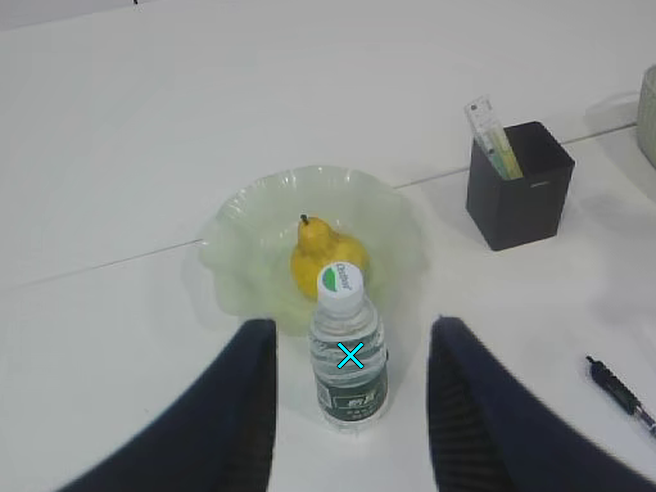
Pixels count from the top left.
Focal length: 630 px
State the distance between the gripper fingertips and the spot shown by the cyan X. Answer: 34.1 centimetres
